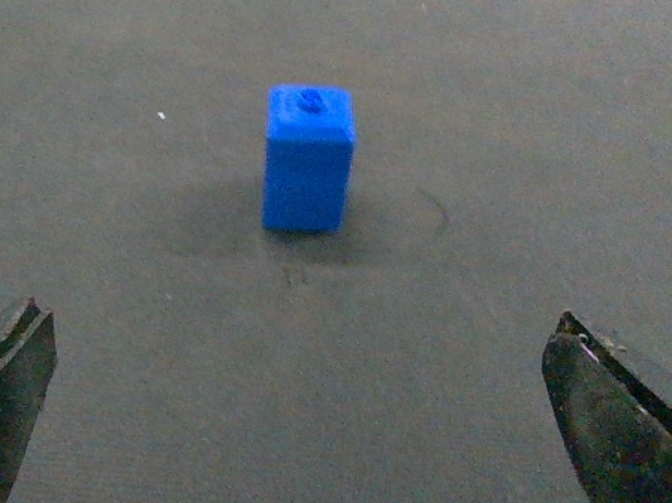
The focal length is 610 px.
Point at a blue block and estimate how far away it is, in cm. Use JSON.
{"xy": [310, 159], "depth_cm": 30.8}
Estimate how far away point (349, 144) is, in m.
0.300
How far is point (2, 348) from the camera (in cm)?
8.6
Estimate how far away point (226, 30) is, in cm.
51.7
